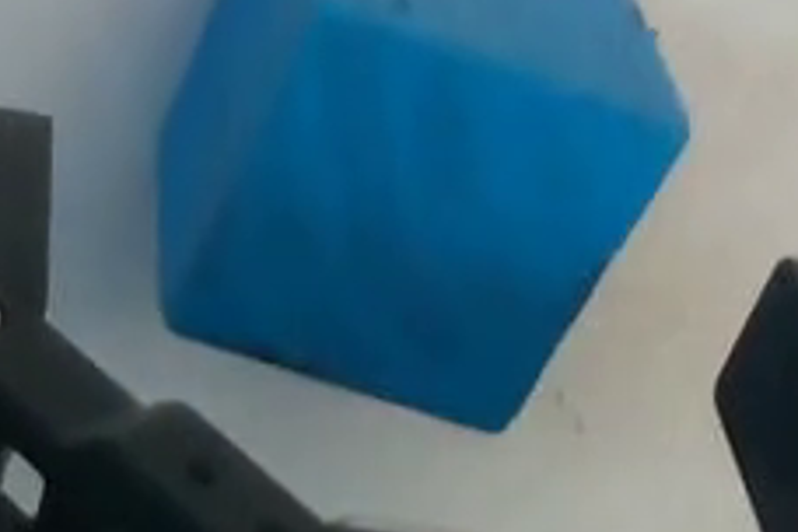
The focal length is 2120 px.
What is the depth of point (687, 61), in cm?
30.0
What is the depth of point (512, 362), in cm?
27.7
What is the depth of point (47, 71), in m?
0.300
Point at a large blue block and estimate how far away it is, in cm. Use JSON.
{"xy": [425, 127], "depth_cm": 25.5}
